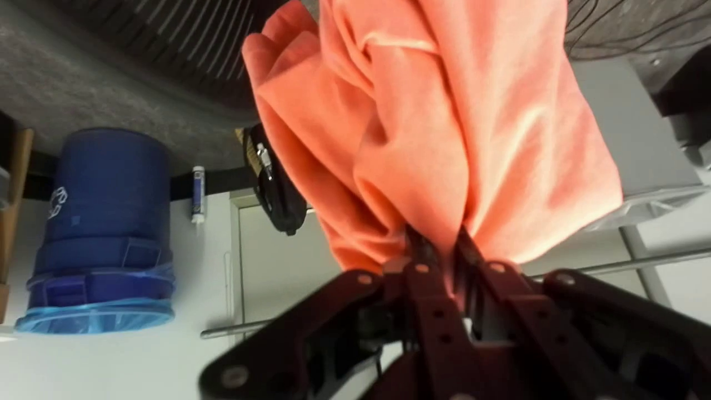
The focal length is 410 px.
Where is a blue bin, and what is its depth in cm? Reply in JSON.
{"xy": [108, 222], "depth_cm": 178.6}
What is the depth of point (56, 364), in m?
1.953
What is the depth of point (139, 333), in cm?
206.6
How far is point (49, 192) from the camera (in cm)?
222.2
